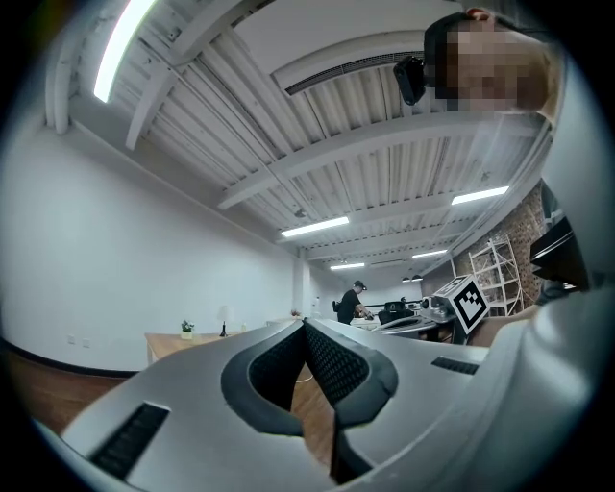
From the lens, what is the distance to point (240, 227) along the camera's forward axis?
2.376m

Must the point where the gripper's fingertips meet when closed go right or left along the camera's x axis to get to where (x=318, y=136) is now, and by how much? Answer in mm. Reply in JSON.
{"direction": "right", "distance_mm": 123}

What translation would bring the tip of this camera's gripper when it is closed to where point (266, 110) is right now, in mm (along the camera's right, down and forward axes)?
(-383, -1289, 963)

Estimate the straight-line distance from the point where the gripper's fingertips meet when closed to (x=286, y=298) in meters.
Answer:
3.547

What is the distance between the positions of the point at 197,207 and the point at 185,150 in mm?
808

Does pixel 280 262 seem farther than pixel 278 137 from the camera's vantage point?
Yes

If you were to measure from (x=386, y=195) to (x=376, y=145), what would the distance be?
1.205 m

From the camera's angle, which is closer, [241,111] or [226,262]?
[241,111]

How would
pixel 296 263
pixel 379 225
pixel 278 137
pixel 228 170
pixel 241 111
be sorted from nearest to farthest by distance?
pixel 241 111 < pixel 278 137 < pixel 228 170 < pixel 379 225 < pixel 296 263

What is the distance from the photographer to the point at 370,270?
15.489 feet

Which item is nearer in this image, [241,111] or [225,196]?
[241,111]

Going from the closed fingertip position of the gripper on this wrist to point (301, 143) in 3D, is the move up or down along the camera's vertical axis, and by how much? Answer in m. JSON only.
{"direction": "up", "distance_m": 1.132}

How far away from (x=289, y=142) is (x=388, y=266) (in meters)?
4.754

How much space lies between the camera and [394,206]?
2.282 meters

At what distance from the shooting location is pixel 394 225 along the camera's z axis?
3.013m

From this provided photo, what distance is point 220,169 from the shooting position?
1.681 metres

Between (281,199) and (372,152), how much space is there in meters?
1.500

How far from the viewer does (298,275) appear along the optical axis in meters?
3.879

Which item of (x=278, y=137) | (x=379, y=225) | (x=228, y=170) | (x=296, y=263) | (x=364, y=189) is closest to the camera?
(x=278, y=137)

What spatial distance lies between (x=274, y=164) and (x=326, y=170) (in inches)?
26.11

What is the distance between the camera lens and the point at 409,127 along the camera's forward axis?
94.4 cm

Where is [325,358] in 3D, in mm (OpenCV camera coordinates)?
(11, 68, 70)

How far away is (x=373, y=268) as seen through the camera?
470.3cm

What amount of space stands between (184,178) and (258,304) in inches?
94.70

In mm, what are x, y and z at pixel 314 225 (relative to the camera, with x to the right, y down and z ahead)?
(119, -224, 2034)

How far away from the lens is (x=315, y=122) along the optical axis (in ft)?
3.931

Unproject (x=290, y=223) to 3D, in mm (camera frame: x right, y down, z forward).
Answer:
(-327, -370, 2995)
